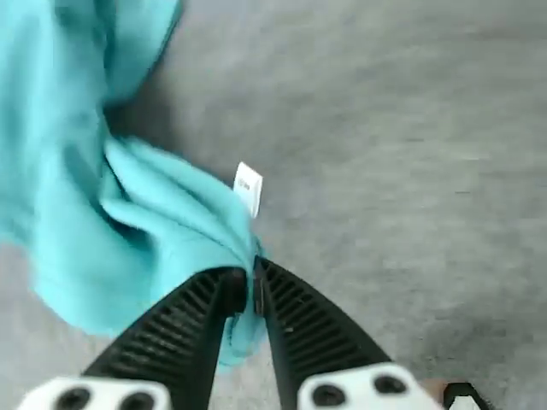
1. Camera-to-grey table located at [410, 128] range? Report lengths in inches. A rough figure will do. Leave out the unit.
8
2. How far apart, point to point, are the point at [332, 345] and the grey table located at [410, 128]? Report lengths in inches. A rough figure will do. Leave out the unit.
6
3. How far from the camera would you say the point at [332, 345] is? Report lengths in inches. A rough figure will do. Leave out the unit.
3
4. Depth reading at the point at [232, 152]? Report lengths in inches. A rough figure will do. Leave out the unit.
9
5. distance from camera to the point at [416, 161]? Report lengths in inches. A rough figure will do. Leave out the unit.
9
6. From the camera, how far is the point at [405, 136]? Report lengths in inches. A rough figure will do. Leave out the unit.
8
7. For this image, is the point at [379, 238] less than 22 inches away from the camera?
Yes
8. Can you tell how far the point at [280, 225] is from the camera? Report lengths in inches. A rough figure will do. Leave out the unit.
9
